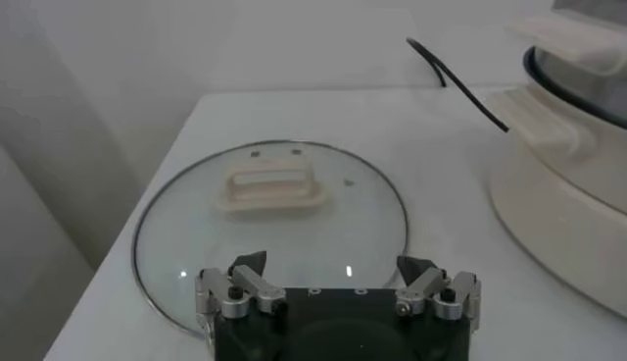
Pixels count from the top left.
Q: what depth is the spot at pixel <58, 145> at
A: The depth is 633mm.
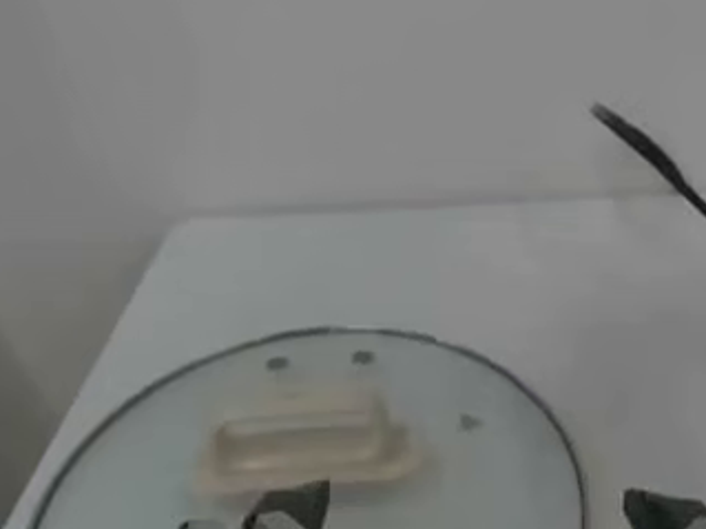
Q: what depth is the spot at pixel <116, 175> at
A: The depth is 642mm.
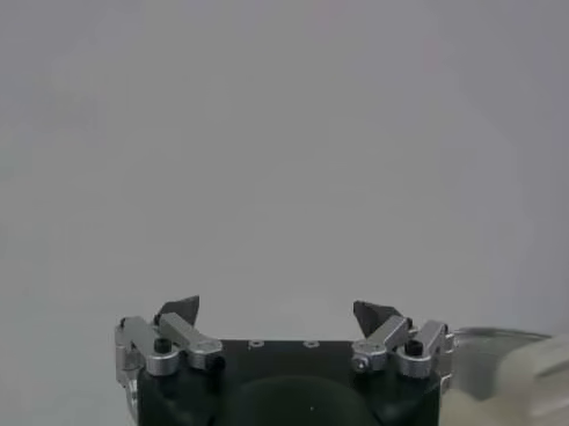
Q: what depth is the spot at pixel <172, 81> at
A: The depth is 457mm.
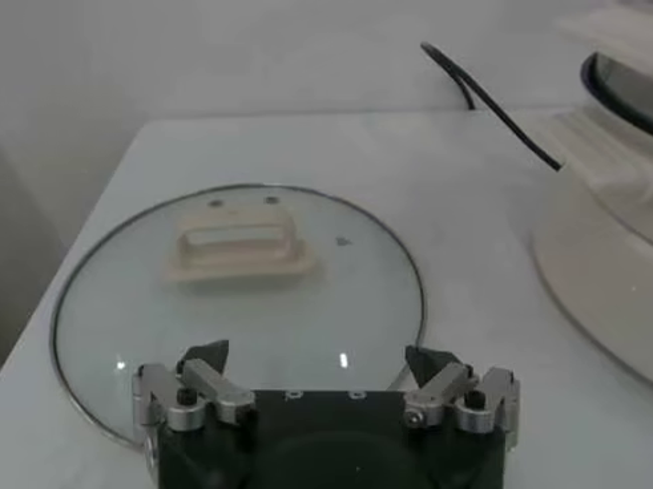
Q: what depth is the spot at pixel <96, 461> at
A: The depth is 236mm.
